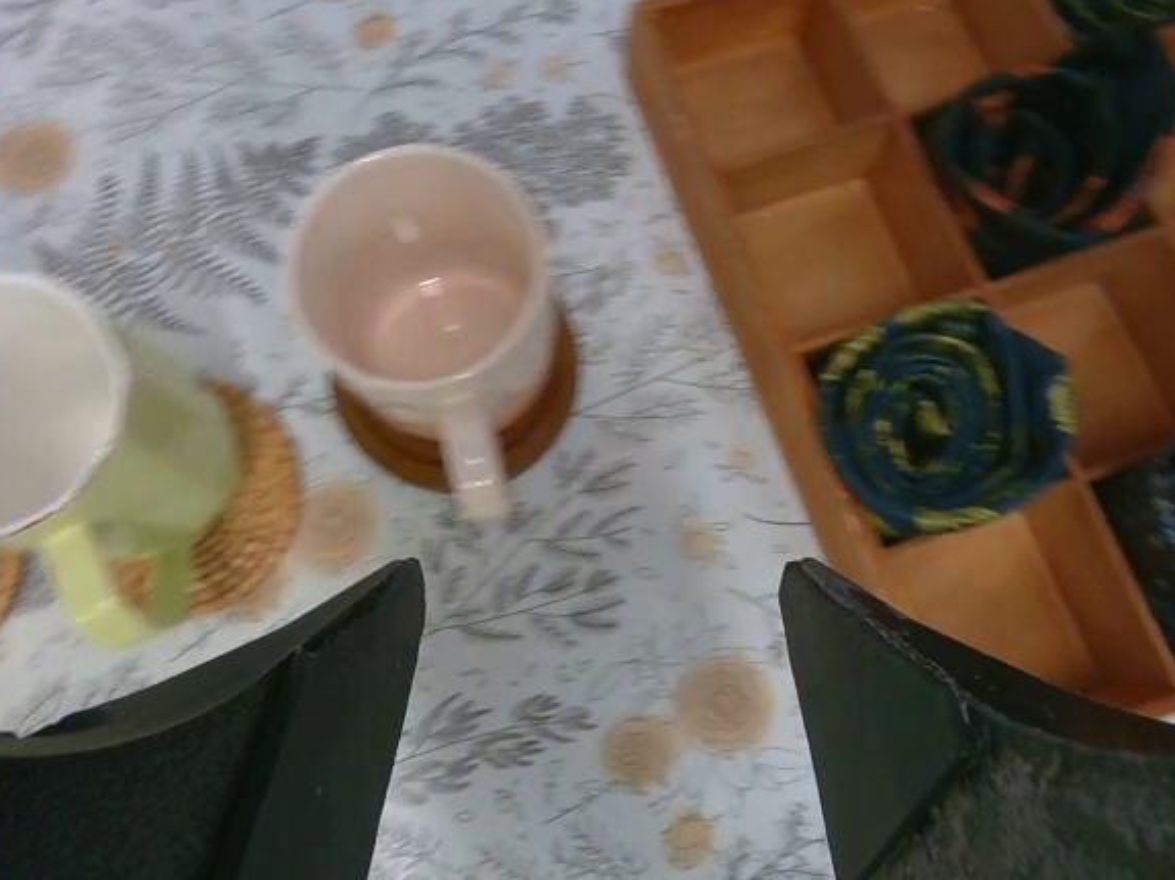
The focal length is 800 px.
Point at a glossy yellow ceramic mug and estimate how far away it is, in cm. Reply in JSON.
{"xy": [133, 462], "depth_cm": 24.0}
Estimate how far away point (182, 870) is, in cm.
6.7
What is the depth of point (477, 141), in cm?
38.3
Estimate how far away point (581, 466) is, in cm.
34.9
